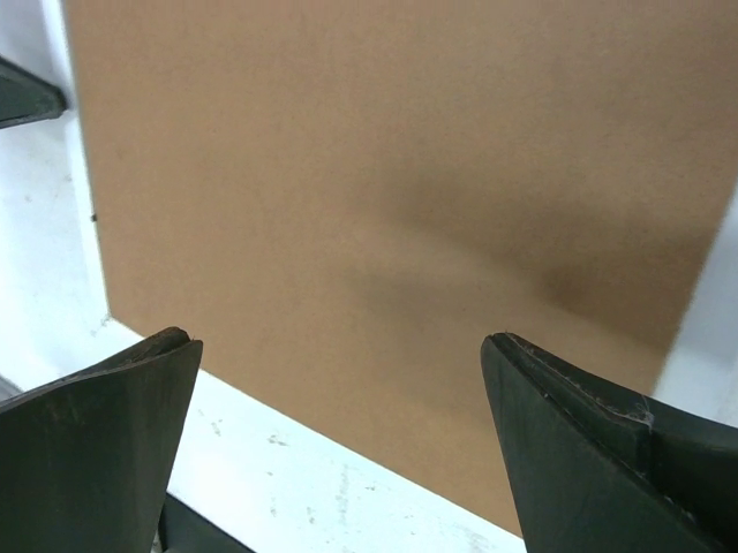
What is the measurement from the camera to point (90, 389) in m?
0.090

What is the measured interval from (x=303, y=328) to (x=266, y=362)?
3.7 cm

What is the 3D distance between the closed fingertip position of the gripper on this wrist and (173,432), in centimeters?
5.2

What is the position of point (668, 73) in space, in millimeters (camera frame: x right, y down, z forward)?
(78, -53, 133)

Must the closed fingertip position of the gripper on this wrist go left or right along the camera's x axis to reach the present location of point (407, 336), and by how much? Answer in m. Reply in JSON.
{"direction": "right", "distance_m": 0.025}

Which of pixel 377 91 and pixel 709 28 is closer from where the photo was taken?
pixel 709 28

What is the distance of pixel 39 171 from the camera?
0.362m

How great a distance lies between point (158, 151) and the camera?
0.814ft

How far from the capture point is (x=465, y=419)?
0.205 metres

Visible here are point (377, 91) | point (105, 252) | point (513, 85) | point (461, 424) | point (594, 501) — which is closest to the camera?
point (594, 501)

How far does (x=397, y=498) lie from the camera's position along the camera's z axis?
0.934ft

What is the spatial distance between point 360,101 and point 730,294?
0.131 meters

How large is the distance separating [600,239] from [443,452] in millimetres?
113

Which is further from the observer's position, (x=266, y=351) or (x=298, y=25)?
(x=266, y=351)

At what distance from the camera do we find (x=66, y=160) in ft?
1.111

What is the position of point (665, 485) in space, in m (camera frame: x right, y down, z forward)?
(0.039, 0.028, 0.067)

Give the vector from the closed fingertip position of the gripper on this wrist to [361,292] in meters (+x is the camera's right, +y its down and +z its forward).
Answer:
(0.006, -0.011, 0.062)

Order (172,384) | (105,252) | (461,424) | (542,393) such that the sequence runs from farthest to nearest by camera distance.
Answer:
(105,252) > (461,424) > (172,384) > (542,393)

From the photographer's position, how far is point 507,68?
0.501 feet

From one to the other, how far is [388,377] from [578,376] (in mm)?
122

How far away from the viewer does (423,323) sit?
20.0 centimetres

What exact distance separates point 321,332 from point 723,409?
158mm

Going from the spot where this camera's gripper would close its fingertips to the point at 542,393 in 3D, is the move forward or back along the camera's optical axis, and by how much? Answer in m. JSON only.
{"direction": "back", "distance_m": 0.043}

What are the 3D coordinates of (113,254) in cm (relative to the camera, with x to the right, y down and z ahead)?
(-15.9, -1.4, 30.3)

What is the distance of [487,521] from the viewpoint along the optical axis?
221mm

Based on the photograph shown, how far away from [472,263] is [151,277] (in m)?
0.196
